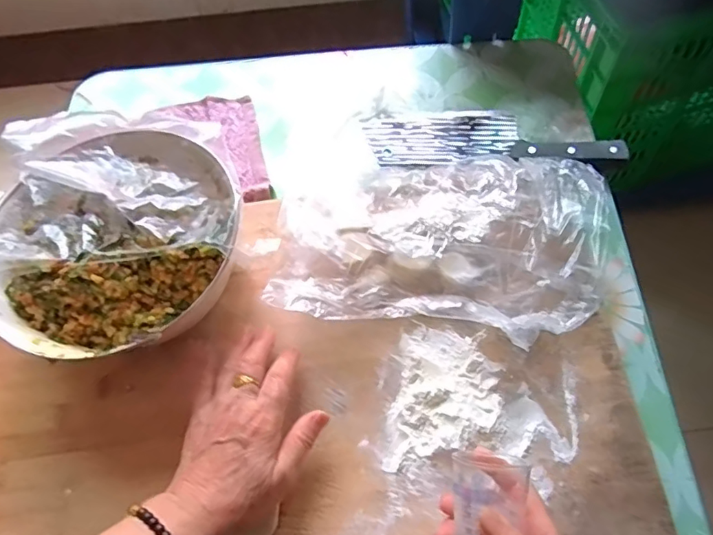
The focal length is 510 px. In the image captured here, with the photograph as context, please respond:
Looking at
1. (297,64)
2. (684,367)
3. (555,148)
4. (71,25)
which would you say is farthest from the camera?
(71,25)

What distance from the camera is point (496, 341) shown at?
0.426 m

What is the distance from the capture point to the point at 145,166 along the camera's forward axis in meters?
0.452

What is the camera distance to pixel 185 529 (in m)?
0.327

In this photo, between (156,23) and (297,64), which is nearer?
(297,64)

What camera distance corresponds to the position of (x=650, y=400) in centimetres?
40.2

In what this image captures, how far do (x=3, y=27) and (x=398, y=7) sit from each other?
1051mm

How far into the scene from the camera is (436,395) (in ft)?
1.319

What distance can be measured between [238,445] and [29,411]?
0.214 metres

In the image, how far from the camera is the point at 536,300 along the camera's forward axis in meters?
0.424

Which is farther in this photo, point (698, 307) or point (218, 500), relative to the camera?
point (698, 307)

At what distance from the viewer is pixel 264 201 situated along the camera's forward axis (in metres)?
0.519

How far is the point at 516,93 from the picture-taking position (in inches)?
22.26

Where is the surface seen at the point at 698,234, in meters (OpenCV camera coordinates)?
(0.804, -0.077, 1.130)

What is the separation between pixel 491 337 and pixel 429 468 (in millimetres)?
118

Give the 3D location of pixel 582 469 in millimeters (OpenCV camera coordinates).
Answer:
(171, 153, 372)

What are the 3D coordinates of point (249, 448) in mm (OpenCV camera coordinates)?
(-73, 125, 360)

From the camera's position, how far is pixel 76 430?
17.48 inches

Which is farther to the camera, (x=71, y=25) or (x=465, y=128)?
(x=71, y=25)

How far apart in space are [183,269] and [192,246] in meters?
0.029

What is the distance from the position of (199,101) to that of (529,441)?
507 millimetres

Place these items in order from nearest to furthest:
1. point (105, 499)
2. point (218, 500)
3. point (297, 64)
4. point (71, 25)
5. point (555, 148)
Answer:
point (218, 500)
point (105, 499)
point (555, 148)
point (297, 64)
point (71, 25)

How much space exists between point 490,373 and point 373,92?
0.341 metres
